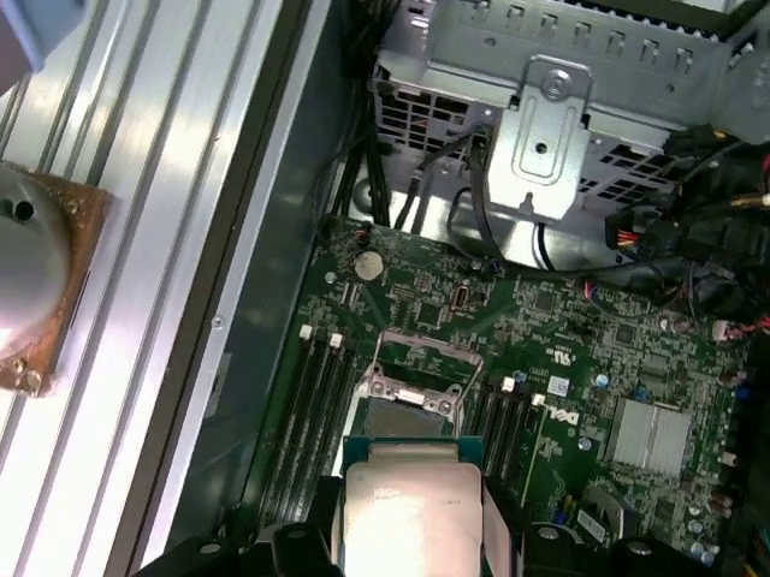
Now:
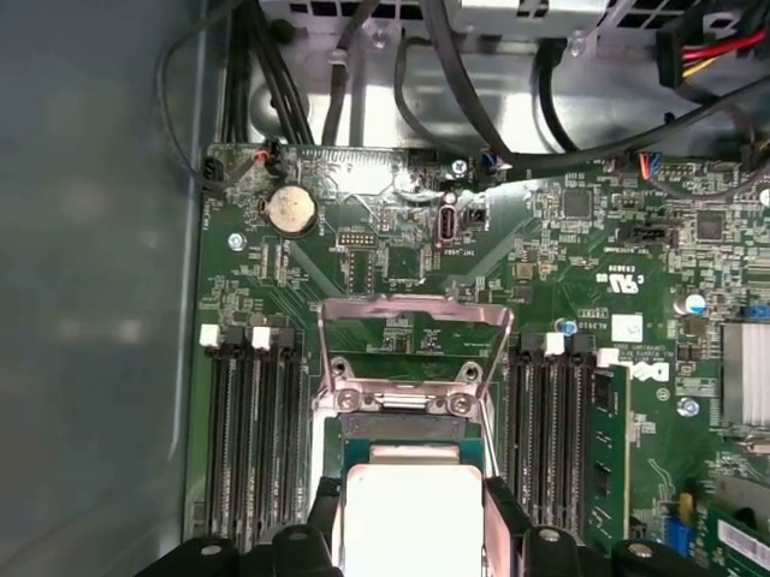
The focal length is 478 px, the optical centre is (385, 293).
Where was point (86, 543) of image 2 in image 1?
[231, 429]
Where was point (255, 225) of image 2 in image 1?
[344, 269]
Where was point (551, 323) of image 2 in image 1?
[511, 372]
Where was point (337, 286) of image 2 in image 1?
[385, 319]
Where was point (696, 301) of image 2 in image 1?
[602, 379]
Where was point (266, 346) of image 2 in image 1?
[337, 346]
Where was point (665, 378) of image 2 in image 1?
[575, 422]
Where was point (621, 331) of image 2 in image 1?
[554, 387]
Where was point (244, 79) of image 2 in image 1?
[355, 172]
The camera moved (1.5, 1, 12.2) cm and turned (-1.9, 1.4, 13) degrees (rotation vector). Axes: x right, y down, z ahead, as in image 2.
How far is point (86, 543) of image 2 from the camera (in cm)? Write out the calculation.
In image 1: (231, 429)
Lens distortion: small
With the camera's turn undone = (231, 429) rotated by (1.9, -1.4, -13) degrees = (253, 445)
Disparity in x = 253 - 86 = 167 px
Pixels from centre = 253 - 385 = -132 px
Depth = (focal length * move right - pixels from centre * move ahead) / disparity = (478 * 1.5 - (-132) * 12.2) / 167 = (717 - (-1610.4)) / 167 = 2327.4 / 167 = 13.9 cm
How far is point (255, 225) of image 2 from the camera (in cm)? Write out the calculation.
In image 1: (344, 269)
Lens distortion: small
With the camera's turn undone = (344, 269) rotated by (1.9, -1.4, -13) degrees = (326, 264)
Disparity in x = 326 - 255 = 71 px
Pixels from centre = 326 - 385 = -59 px
Depth = (focal length * move right - pixels from centre * move ahead) / disparity = (478 * 1.5 - (-59) * 12.2) / 71 = (717 - (-719.8)) / 71 = 1436.8 / 71 = 20.2 cm
